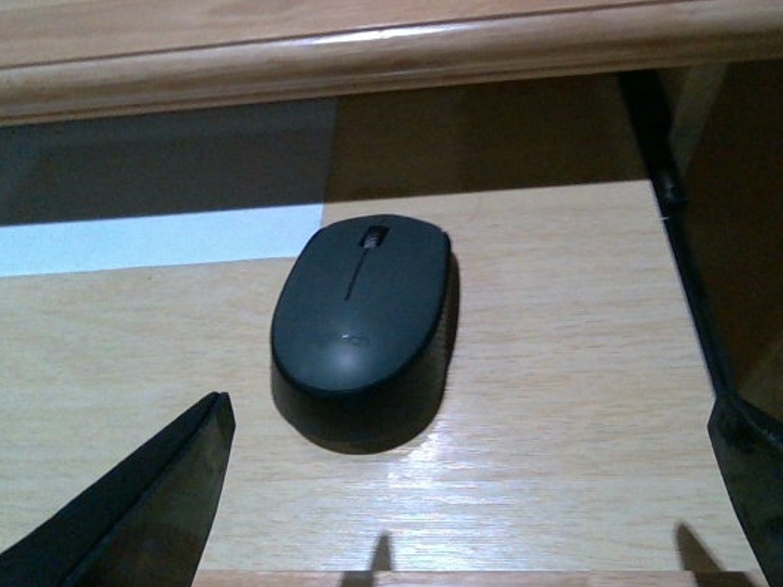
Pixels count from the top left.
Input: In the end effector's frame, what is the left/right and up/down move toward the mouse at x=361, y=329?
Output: Shift 2.3 centimeters to the left and 4.0 centimeters down.
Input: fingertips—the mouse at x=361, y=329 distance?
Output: 9.3 centimeters, roughly.
